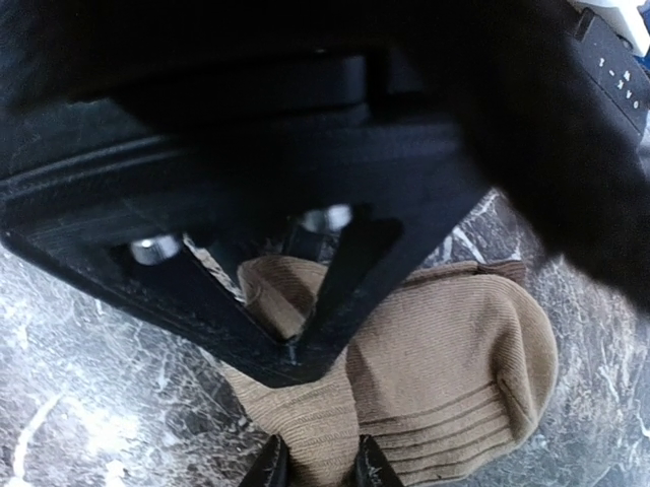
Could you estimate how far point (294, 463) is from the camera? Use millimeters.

78

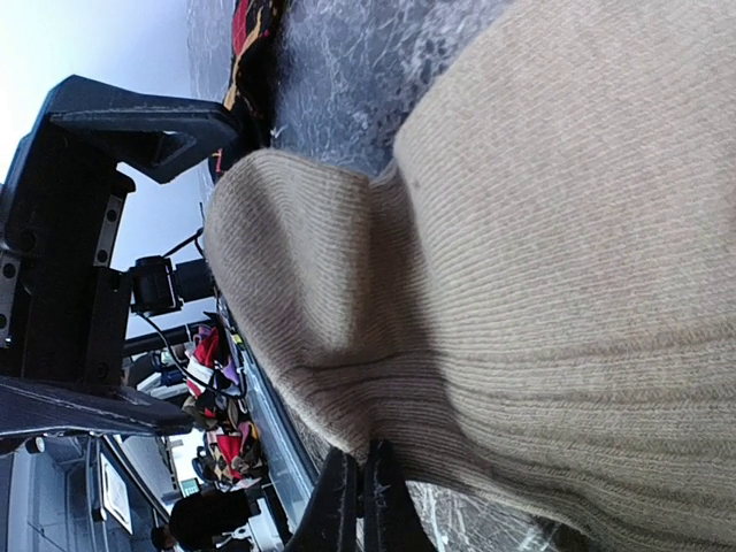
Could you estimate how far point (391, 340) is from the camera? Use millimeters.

87

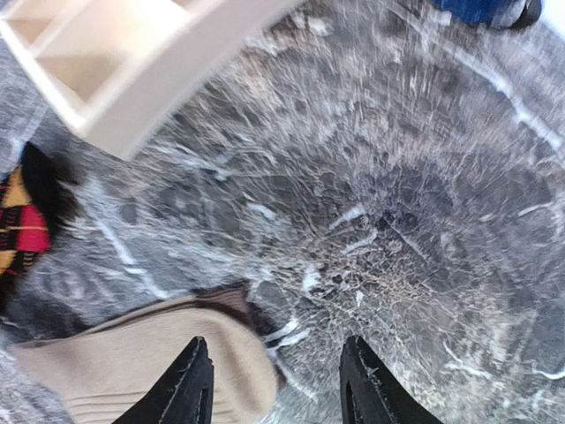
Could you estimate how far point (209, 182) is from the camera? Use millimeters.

171

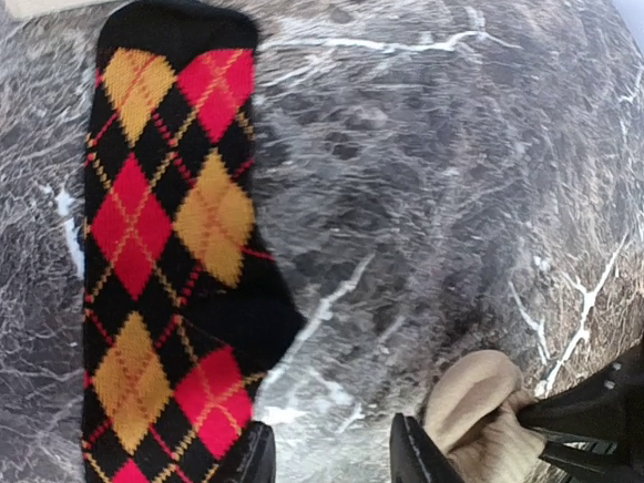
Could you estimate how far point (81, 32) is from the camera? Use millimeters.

143

